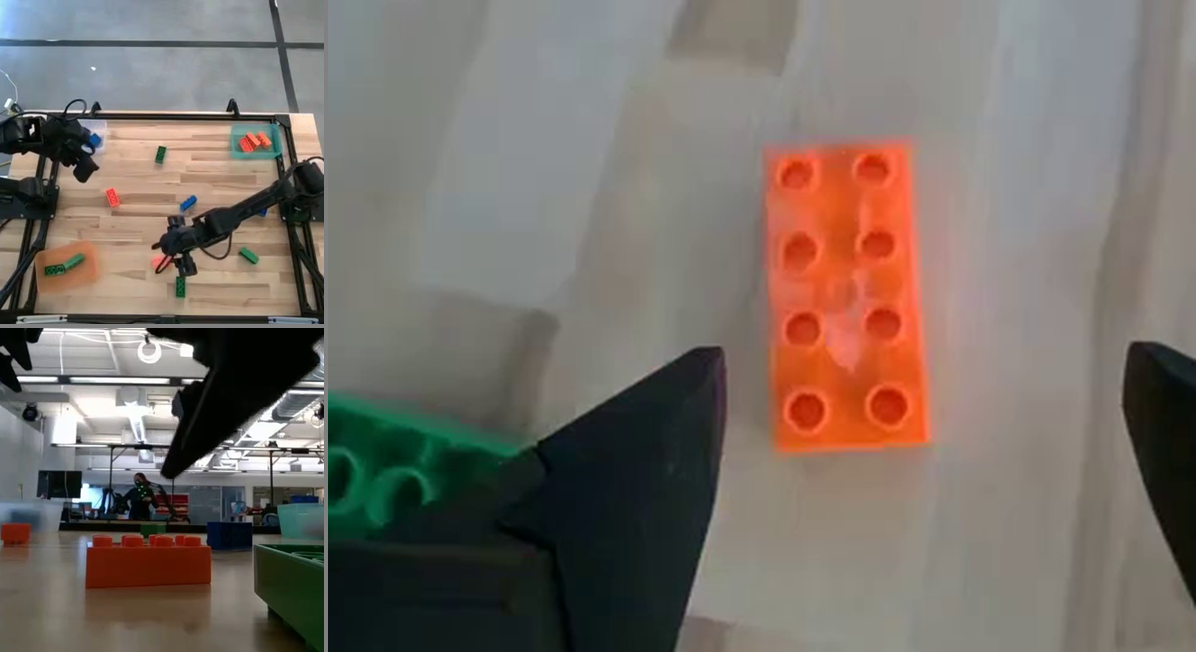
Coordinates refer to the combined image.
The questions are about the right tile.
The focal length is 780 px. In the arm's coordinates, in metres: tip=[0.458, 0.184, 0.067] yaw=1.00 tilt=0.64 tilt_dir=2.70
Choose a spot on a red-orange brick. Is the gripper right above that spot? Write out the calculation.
Red-orange brick: at (846, 296)
Spot straight below the gripper: (937, 406)
Offset right in the picture ≈ -0.018 m
Offset up in the picture ≈ 0.021 m
Picture right, in the arm's axes = (cos(yaw), sin(yaw)) = (cos(1.00), sin(1.00)) = (0.540, 0.841)
Picture up, in the arm's axes = (-sin(yaw), cos(yaw)) = (-0.841, 0.540)
Move = offset right × picture right + offset up × picture up = -0.018 × (0.540, 0.841) + 0.021 × (-0.841, 0.540) = (-0.027, -0.004) m
Target = tip + move = (0.458, 0.184) + (-0.027, -0.004) = (0.431, 0.180) m
Length of the move = √((-0.027)² + (-0.004)²) = 0.027 m
Lined up (within 0.02 m)? 0.027 ≥ 0.02, so no
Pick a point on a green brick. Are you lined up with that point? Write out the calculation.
Green brick: at (353, 470)
Spot straight below the gripper: (937, 406)
Offset right in the picture ≈ -0.119 m
Offset up in the picture ≈ -0.015 m
Picture right, in the arm's axes = (cos(yaw), sin(yaw)) = (cos(1.00), sin(1.00)) = (0.540, 0.841)
Picture up, in the arm's axes = (-sin(yaw), cos(yaw)) = (-0.841, 0.540)
Move = offset right × picture right + offset up × picture up = -0.119 × (0.540, 0.841) + (-0.015) × (-0.841, 0.540) = (-0.052, -0.108) m
Target = tip + move = (0.458, 0.184) + (-0.052, -0.108) = (0.406, 0.076) m
Length of the move = √((-0.052)² + (-0.108)²) = 0.120 m
Lined up (within 0.02 m)? 0.120 ≥ 0.02, so no
